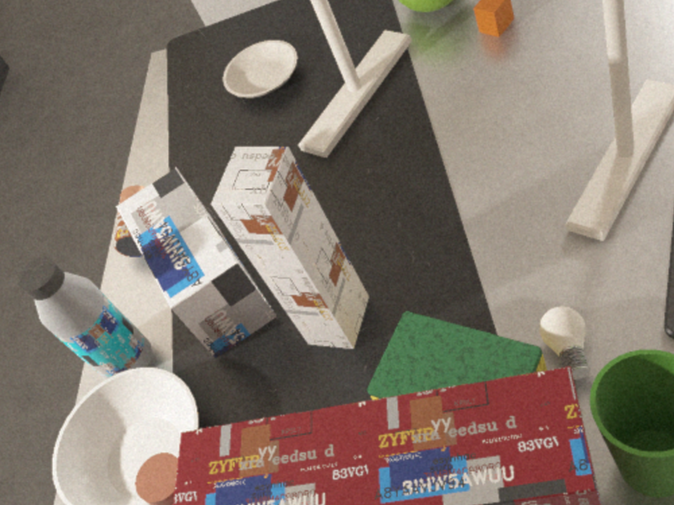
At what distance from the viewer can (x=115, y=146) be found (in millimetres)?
2113

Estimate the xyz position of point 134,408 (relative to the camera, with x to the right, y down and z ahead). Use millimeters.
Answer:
(-161, 124, 683)

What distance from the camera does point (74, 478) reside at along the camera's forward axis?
25.56 inches

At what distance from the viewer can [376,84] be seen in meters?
0.818

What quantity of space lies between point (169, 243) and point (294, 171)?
0.168 m

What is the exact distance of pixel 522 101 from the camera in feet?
2.477

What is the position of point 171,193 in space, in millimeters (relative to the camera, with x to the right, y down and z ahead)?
(-137, -49, 709)

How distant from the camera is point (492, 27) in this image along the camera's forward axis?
2.646 ft

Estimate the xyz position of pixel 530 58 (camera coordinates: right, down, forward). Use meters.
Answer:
(0.179, -0.180, 0.783)

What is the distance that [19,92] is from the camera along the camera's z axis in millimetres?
2387

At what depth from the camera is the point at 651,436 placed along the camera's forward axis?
0.549 meters

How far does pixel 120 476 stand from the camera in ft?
2.159

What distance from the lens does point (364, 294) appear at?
0.676 meters
